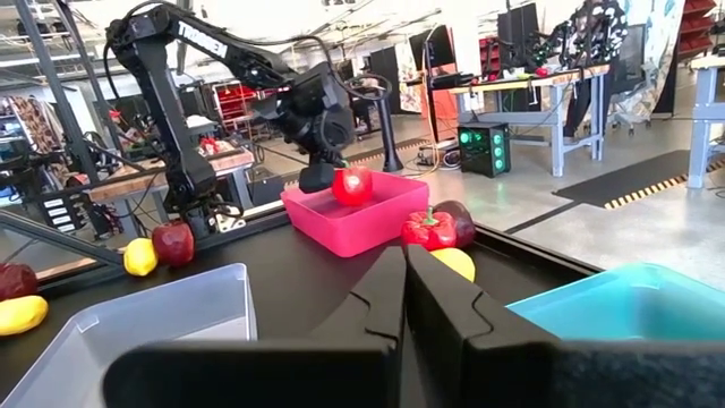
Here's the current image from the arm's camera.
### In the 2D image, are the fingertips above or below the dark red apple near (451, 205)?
Below.

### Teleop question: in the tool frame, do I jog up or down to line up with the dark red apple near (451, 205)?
Down.

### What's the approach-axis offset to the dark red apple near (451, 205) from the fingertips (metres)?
0.383 metres.

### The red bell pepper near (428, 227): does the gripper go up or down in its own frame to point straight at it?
Down.

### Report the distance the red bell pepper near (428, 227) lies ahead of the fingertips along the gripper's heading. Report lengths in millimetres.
309 millimetres.

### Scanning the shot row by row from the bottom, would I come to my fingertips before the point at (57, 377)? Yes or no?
No.

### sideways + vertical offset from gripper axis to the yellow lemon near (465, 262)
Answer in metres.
Right: 0.100 metres, then down: 0.143 metres.

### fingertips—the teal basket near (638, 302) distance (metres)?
0.284 metres.

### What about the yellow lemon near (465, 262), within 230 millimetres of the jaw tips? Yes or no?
No.

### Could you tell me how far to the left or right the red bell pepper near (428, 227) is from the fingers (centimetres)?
Right: 6.9 centimetres.

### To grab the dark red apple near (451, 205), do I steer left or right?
Right.

